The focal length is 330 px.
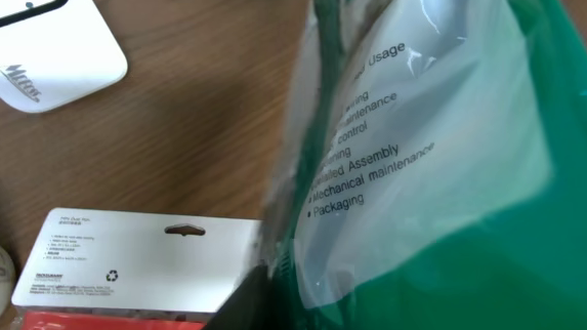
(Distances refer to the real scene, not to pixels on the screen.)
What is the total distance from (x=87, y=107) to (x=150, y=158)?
0.080 meters

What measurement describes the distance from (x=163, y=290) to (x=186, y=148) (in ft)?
0.377

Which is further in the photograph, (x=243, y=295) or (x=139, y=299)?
(x=139, y=299)

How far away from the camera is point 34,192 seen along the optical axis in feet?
0.868

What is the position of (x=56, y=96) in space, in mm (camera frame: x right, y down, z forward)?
(-190, -55, 275)

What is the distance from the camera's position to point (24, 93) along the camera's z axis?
26.1 cm

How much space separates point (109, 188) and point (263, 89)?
154 mm

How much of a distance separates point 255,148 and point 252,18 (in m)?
0.151

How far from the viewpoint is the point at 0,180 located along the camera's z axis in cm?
26.7

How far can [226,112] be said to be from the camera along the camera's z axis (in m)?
0.305

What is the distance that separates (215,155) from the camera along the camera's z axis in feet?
0.937

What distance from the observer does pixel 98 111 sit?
30.0 centimetres

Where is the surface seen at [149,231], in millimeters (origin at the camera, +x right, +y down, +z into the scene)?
(-107, 49, 251)

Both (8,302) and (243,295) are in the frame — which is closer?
(243,295)

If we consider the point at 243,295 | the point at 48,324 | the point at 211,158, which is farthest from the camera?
the point at 211,158

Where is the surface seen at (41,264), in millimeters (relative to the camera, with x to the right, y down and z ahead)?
(-174, 69, 237)

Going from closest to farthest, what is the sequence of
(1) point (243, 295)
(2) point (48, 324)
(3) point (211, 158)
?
1. (1) point (243, 295)
2. (2) point (48, 324)
3. (3) point (211, 158)

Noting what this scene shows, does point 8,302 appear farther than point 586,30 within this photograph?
No

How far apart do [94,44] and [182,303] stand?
210 millimetres

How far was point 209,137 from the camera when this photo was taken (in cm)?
29.3

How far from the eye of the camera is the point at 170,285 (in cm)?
23.3

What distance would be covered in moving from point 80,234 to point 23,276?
0.132 ft

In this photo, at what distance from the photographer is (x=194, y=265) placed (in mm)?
242
